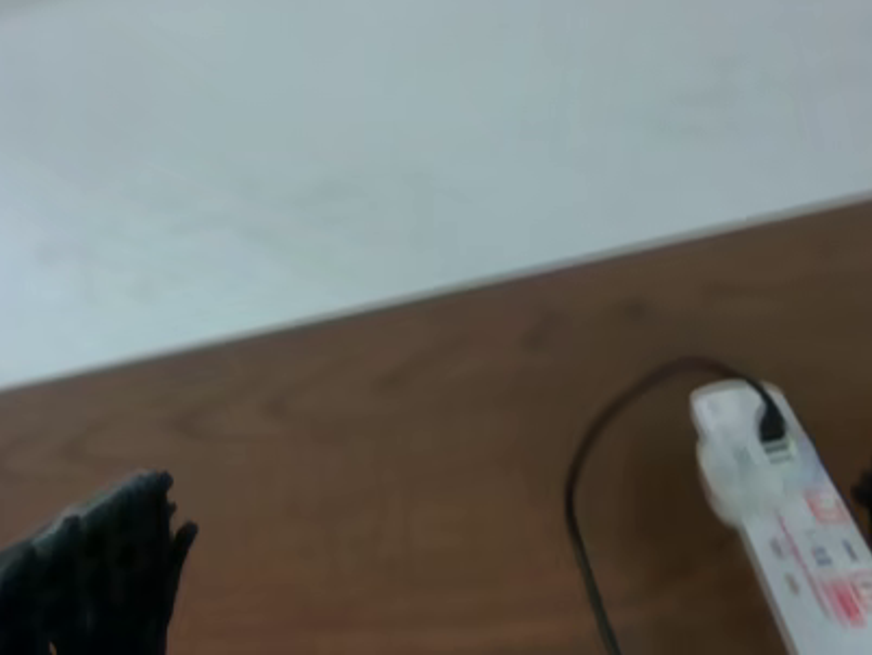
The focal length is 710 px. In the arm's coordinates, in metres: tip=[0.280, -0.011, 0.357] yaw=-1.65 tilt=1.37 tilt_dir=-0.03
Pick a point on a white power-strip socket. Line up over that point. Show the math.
White power-strip socket: pixel (771, 491)
Going straight down, the gripper lands: below the image
Gap right in the image ≈ 0.103 m
Gap up in the image ≈ 0.202 m
Image right, in the arm's axes = (cos(yaw), sin(yaw)) = (cos(-1.65), sin(-1.65)) = (-0.079, -0.997)
Image up, in the arm's axes = (-sin(yaw), cos(yaw)) = (0.997, -0.079)
Move = gap right · image right + gap up · image up = 0.103 · (-0.079, -0.997) + 0.202 · (0.997, -0.079) = (0.193, -0.119) m
New position = tip + move = (0.280, -0.011) + (0.193, -0.119) = (0.473, -0.130) m
Distance to move = √(0.193² + (-0.119)²) = 0.227 m
Lined up already (within 0.02 m)? 0.227 ≥ 0.02, so no
